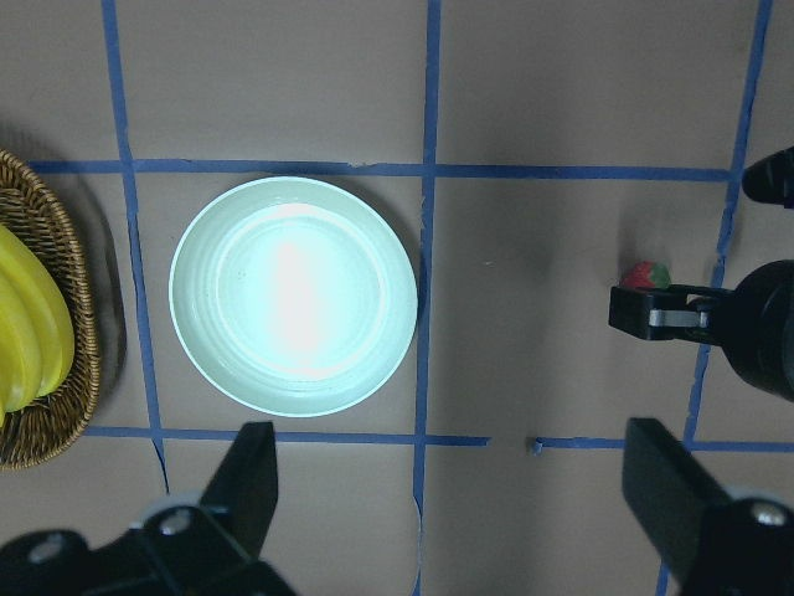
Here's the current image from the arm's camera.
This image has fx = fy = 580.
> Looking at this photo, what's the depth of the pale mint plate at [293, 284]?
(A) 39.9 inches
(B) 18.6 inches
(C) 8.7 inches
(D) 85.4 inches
(B) 18.6 inches
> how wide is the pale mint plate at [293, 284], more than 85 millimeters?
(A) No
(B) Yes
(B) Yes
